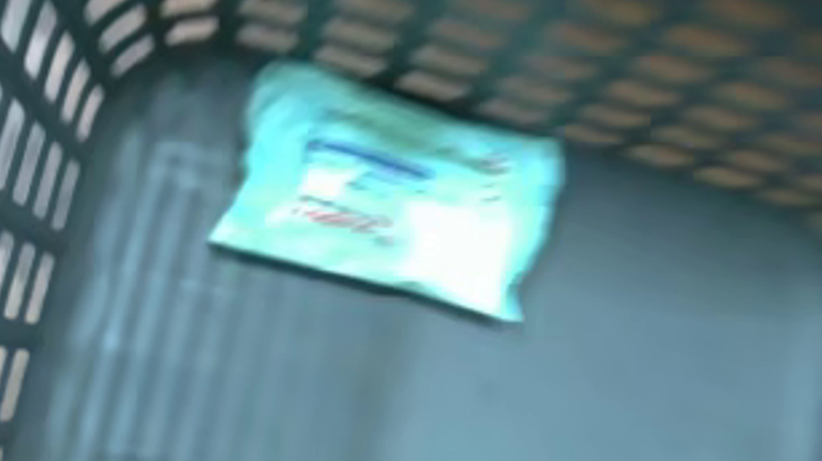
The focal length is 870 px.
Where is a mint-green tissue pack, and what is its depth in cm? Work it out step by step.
Position in the image: (400, 199)
Edges: (246, 150), (546, 231)
Span in the image = sqrt((546 - 246)**2 + (231 - 150)**2) = 311 px
Real span ~ 13.0 cm
Distance from the camera = focal length * real span / span in the image = 870 * 13.0 / 311 = 36.4 cm
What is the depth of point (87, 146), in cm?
32.4
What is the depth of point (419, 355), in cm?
37.1
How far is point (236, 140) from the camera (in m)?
0.36
